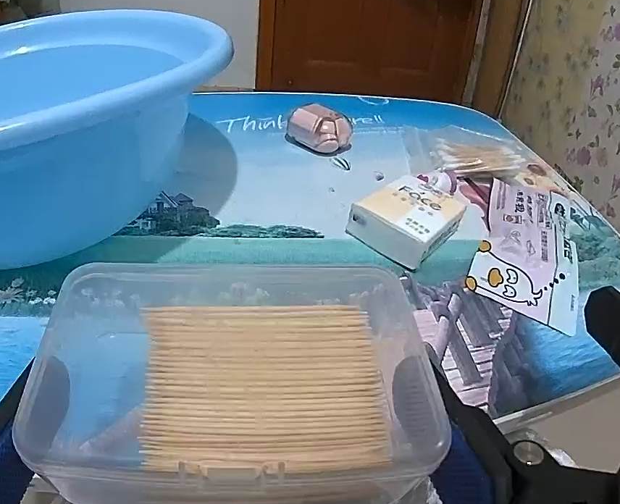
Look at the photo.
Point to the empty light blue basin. (15, 131)
